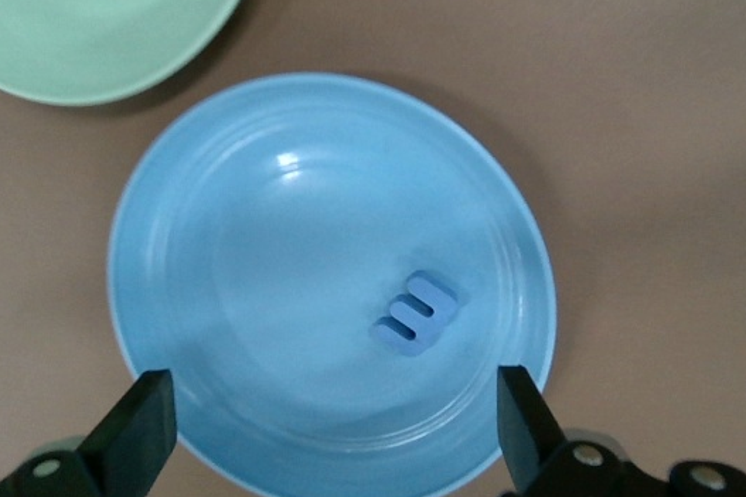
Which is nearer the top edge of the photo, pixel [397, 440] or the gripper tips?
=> the gripper tips
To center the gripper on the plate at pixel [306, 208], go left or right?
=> left
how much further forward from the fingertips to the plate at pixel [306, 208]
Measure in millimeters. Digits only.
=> 88
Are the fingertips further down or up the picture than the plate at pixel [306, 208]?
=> down
